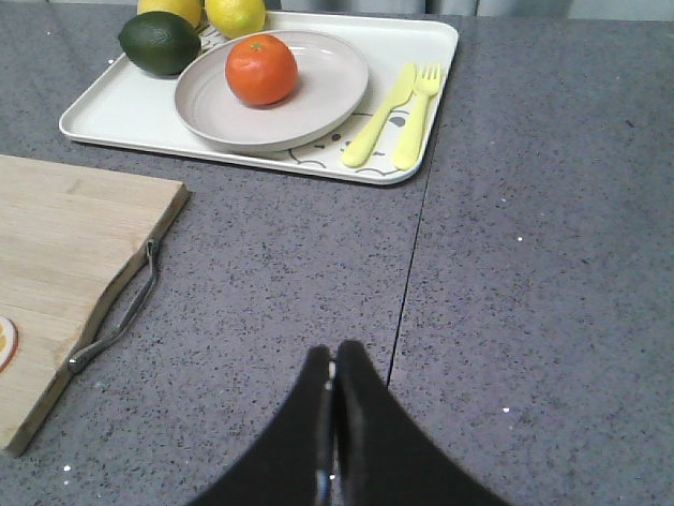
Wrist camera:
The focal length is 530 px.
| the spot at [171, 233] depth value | 0.446 m. |
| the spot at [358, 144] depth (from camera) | 0.482 m. |
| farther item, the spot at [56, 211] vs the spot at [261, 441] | The spot at [56, 211]. |
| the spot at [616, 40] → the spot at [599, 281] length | 0.332 m. |
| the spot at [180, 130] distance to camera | 0.530 m. |
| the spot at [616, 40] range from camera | 0.568 m. |
